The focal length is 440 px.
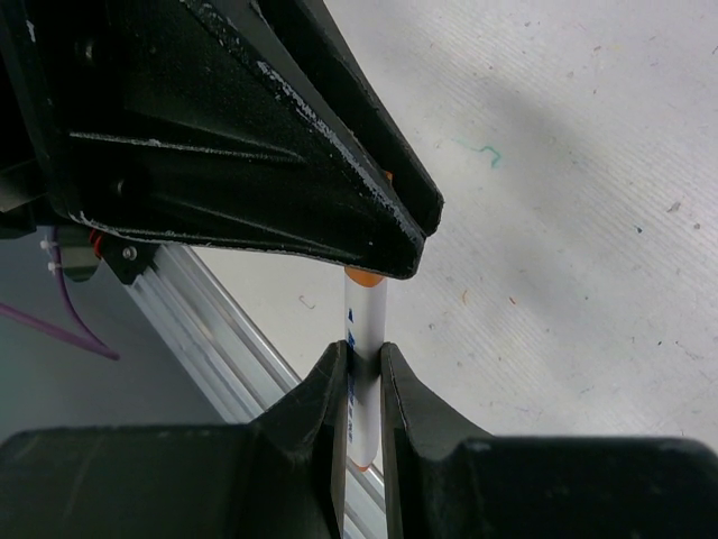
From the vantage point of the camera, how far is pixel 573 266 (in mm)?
269

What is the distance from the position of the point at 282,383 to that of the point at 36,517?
0.350m

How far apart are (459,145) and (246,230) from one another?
0.220m

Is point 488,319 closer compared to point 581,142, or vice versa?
point 581,142

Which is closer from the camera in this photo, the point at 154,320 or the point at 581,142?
the point at 581,142

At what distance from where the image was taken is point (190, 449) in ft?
0.118

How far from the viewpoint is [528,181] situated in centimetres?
27.6

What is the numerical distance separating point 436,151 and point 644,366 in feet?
0.607

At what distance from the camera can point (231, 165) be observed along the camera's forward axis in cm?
9.9

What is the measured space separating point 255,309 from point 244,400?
83mm

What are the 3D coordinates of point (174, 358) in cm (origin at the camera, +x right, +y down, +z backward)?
(-18.8, 8.0, -42.6)

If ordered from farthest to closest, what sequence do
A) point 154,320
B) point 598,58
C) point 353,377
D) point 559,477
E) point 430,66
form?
point 154,320, point 430,66, point 598,58, point 353,377, point 559,477

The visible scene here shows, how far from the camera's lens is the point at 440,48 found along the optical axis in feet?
0.957

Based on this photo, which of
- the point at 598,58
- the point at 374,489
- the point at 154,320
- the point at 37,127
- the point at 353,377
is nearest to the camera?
the point at 37,127

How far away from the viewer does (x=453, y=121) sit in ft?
0.959

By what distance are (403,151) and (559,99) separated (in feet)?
0.647

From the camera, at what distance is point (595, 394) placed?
0.270 metres

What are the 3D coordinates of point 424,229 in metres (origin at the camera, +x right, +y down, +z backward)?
(0.016, -0.013, -0.124)

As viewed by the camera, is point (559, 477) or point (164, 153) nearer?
point (559, 477)

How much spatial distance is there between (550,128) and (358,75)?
0.198m

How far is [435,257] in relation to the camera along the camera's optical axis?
0.307m

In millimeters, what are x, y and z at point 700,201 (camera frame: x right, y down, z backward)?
(182, -41, -238)

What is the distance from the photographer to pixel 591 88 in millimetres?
255
